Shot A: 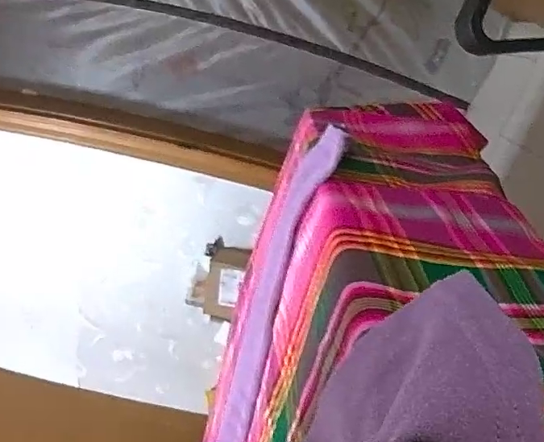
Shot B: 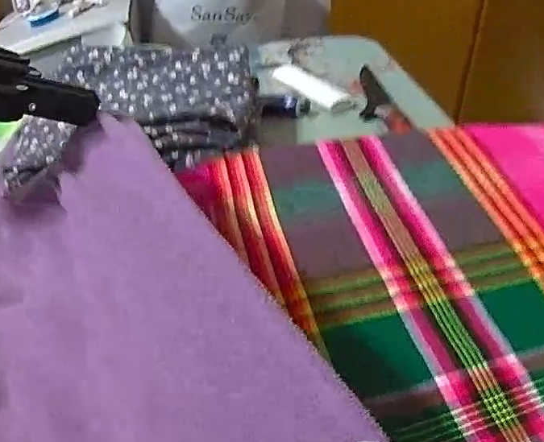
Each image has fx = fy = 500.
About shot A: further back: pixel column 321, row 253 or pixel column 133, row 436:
pixel column 133, row 436
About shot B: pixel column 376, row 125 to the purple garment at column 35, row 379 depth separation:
0.37 meters
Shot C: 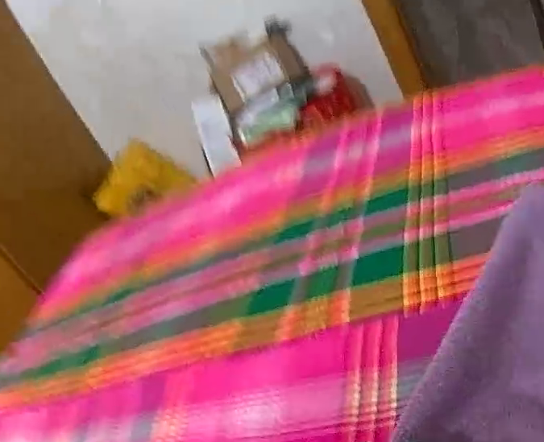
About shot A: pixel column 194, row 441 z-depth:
1.74 meters
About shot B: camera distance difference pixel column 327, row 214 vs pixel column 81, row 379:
0.07 meters
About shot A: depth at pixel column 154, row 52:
1.68 meters
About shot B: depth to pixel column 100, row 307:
0.22 meters
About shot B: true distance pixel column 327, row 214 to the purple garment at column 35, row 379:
0.17 meters
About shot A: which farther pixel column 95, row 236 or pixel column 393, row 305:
pixel column 95, row 236
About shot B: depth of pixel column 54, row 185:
0.29 meters
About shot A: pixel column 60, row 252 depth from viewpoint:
1.64 meters
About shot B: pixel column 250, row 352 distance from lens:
0.19 meters
